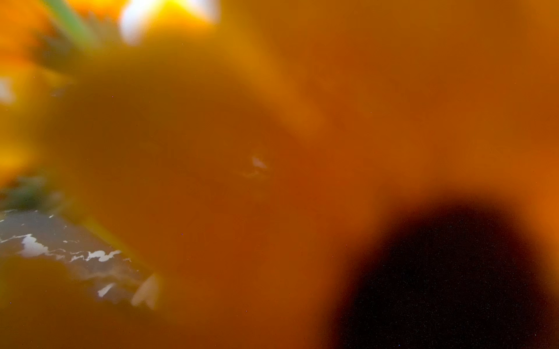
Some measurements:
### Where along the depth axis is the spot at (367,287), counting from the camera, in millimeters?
55 millimeters.

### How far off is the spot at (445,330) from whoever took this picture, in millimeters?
67 millimeters.

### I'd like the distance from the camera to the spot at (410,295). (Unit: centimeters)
7.5 centimeters.

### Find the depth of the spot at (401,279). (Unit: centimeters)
5.6 centimeters.

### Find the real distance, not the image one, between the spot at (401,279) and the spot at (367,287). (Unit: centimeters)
1.1 centimeters.

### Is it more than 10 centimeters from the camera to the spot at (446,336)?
No.

